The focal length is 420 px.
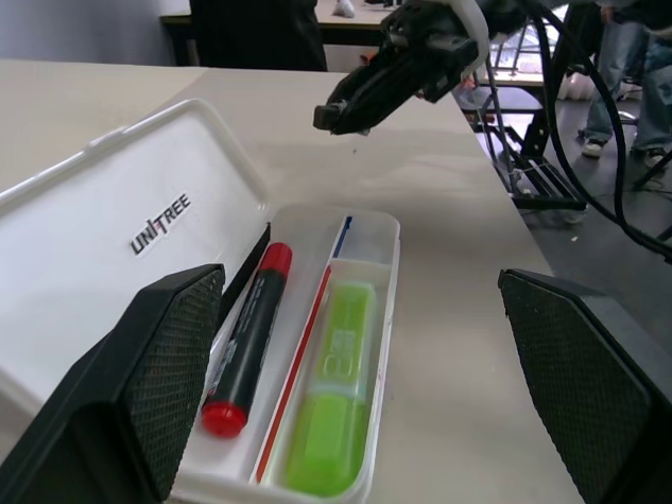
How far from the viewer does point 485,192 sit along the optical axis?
38.4cm

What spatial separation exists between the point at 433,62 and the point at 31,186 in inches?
8.73

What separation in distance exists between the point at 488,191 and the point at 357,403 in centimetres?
26.9

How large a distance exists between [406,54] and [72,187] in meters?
0.200

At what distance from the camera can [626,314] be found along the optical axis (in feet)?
0.227

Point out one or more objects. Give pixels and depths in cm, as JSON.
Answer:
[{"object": "lime-green marker", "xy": [333, 401], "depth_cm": 18.7}, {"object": "red marker", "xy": [246, 355], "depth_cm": 20.1}]

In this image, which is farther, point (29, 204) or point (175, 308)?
point (29, 204)

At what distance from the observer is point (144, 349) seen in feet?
0.204

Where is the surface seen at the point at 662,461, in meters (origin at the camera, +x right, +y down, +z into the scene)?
(0.045, 0.029, 0.056)

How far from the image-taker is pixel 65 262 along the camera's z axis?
0.164m

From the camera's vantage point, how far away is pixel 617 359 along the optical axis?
0.062 meters

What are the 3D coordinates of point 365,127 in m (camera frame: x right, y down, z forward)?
(0.019, -0.079, 0.266)

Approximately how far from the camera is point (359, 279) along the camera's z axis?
26.1 centimetres

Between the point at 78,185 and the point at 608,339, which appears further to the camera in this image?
the point at 78,185

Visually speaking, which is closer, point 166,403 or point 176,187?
point 166,403

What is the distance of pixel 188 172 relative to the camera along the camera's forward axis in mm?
245

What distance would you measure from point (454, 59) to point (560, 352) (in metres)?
0.225

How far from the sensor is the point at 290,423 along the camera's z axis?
0.189 metres
